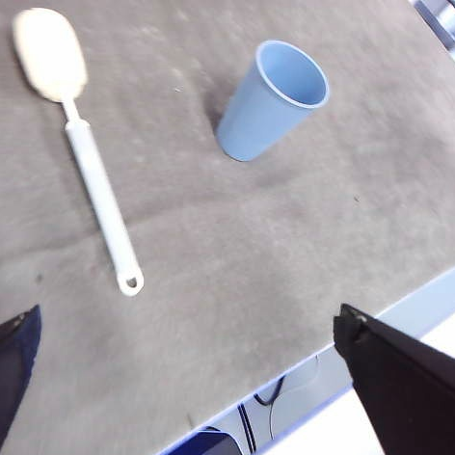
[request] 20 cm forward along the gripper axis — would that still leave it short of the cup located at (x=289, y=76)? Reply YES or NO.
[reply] YES
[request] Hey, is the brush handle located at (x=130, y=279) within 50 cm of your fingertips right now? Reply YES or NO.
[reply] YES
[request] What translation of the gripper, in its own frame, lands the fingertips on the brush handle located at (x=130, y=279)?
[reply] 4.9 cm to the left, then 9.1 cm down, then 20.9 cm forward
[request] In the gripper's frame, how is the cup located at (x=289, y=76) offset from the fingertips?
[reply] 9.8 cm to the right, then 6.4 cm up, then 34.5 cm forward
